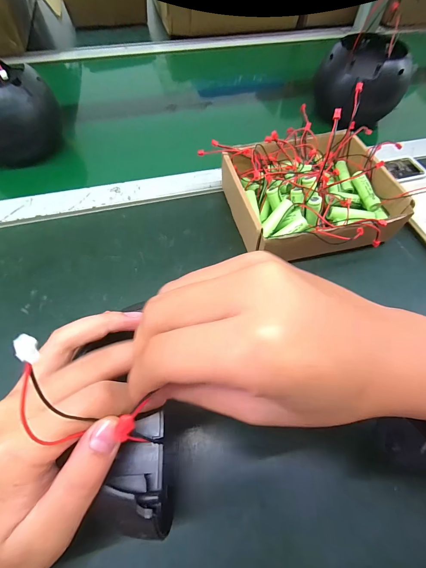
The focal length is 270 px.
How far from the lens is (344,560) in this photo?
0.588 feet

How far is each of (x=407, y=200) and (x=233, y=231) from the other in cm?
18.0

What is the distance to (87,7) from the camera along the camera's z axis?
0.626m

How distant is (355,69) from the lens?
39.7cm

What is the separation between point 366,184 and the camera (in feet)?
0.983

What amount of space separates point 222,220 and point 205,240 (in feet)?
0.117

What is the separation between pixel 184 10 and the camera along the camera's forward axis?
0.574 metres

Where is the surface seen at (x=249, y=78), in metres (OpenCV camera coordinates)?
(0.096, -0.536, 0.710)

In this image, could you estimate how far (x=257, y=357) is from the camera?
0.078 m

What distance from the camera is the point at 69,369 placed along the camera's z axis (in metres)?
0.140

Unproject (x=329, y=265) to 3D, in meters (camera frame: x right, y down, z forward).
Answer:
(0.125, -0.020, 0.293)

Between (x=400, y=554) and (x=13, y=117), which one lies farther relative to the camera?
(x=13, y=117)

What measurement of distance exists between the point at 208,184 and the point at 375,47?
1.126ft

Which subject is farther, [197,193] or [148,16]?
[148,16]

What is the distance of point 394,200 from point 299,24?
63.5 centimetres

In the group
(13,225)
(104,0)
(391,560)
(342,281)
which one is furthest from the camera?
(104,0)

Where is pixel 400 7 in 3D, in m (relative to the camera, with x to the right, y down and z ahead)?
(0.436, -0.641, 0.631)

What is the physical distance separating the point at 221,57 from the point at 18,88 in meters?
0.538

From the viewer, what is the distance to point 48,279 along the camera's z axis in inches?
11.44

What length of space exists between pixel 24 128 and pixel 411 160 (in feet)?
1.675

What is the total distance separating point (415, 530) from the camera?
18.5 centimetres

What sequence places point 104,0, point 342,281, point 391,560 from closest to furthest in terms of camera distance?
point 391,560 → point 342,281 → point 104,0

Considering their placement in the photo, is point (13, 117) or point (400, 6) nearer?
point (13, 117)
